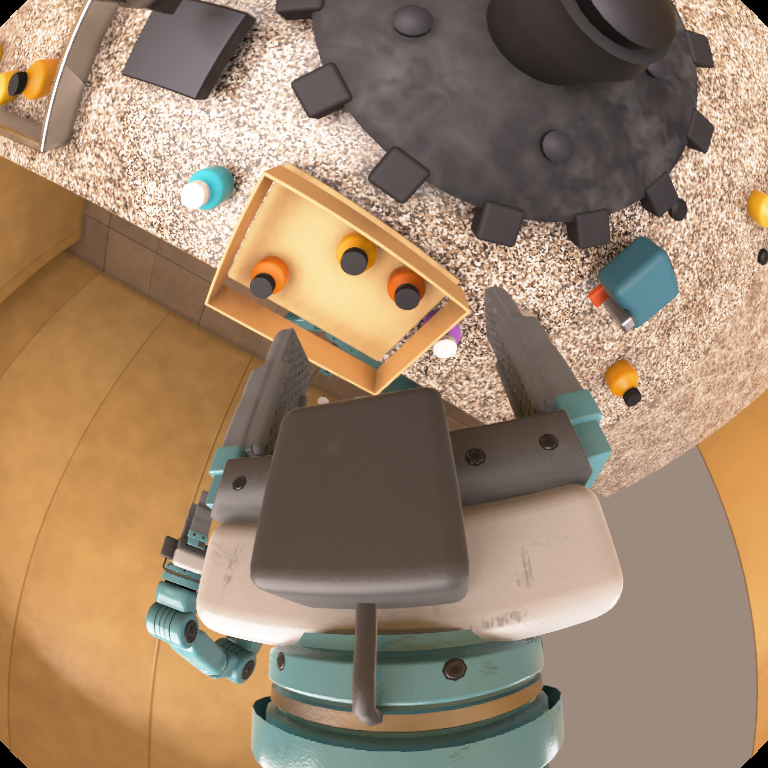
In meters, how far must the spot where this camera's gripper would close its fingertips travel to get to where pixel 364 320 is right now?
0.288

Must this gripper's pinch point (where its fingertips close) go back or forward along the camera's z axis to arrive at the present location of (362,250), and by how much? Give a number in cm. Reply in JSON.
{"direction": "forward", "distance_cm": 16.9}

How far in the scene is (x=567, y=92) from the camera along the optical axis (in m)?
0.175

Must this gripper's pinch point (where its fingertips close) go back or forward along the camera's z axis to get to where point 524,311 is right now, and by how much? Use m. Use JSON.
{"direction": "forward", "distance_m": 0.256}

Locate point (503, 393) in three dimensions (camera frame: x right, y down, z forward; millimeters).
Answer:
(218, 17, 549)

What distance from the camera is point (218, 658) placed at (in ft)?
1.232

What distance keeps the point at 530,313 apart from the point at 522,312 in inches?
0.53

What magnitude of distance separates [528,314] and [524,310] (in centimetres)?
1.0

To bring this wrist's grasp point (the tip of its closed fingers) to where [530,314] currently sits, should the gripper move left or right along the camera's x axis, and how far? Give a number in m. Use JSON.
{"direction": "right", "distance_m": 0.204}

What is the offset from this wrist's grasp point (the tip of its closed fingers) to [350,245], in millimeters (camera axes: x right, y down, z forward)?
(-41, -127, 171)

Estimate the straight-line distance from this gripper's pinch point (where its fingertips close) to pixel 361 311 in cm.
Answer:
28.1

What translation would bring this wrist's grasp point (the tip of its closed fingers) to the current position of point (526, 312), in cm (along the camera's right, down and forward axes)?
(19.9, -7.4, 25.4)

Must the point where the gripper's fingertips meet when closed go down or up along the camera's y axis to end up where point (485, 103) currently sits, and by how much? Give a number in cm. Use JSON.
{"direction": "up", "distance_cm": 23.4}

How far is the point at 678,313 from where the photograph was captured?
38.6cm

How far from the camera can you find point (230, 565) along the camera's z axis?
0.191 ft

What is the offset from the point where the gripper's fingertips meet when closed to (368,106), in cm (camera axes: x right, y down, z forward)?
(-1.8, -22.8, 5.6)

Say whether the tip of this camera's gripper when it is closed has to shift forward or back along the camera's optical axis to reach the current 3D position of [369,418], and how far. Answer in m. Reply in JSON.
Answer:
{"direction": "back", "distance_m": 0.102}

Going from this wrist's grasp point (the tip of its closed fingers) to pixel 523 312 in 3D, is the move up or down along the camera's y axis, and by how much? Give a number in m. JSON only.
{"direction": "up", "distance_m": 0.074}

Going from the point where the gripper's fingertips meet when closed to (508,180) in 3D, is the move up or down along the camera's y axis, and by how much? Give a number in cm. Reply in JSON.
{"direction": "up", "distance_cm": 17.9}
